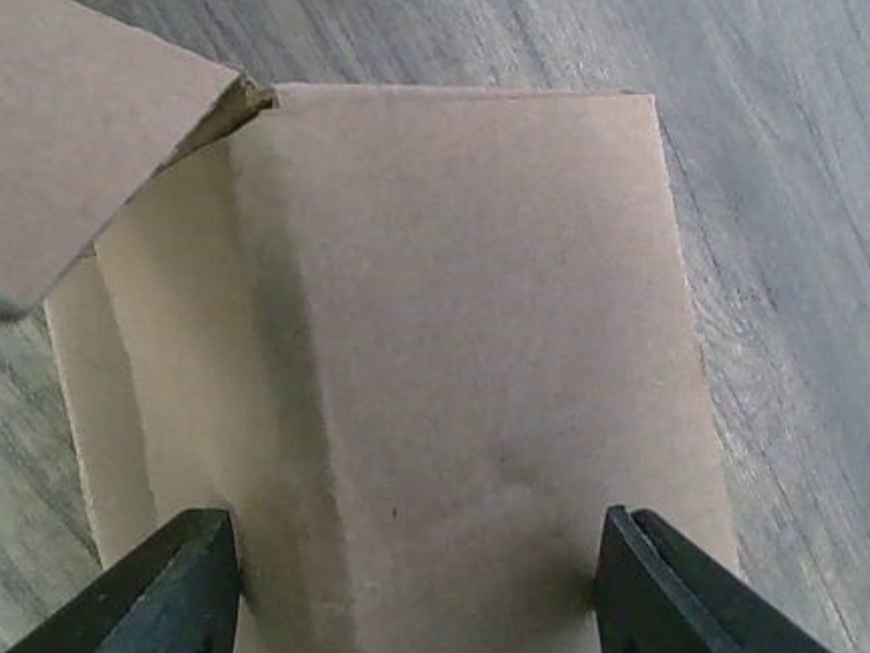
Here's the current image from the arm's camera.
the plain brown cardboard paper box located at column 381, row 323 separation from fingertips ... 3.3 cm
